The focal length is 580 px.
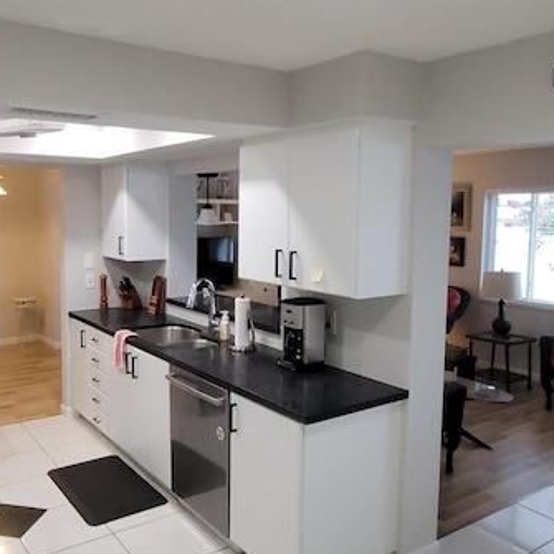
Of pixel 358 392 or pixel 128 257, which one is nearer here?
pixel 358 392

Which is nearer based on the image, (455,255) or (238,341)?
(238,341)

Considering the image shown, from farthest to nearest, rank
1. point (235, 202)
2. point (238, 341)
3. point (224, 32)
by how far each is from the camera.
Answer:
1. point (235, 202)
2. point (238, 341)
3. point (224, 32)

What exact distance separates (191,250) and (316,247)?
82.6 inches

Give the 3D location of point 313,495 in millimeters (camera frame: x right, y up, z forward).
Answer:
(146, -943, 2606)

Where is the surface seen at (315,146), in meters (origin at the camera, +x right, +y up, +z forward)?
(0.17, 0.64, 2.85)

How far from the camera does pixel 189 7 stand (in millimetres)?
1919

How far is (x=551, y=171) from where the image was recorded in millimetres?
6194

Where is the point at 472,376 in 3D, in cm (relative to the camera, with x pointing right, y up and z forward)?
(177, -90, 564)

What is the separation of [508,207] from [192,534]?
16.9 feet

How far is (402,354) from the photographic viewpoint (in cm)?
290

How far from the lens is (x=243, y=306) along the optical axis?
3518 millimetres

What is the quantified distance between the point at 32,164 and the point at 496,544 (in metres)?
3.93

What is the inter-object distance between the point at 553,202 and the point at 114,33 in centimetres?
554

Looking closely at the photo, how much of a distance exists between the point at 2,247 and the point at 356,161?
18.4 ft

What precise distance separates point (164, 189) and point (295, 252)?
1910 mm

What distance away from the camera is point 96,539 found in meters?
3.10

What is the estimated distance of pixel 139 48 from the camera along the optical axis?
7.65 ft

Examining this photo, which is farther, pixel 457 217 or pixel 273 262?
pixel 457 217

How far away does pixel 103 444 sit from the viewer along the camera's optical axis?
434 cm

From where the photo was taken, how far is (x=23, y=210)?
22.8 feet

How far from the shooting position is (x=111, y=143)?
13.4 feet

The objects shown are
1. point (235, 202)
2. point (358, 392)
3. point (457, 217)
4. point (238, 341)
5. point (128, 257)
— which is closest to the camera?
point (358, 392)
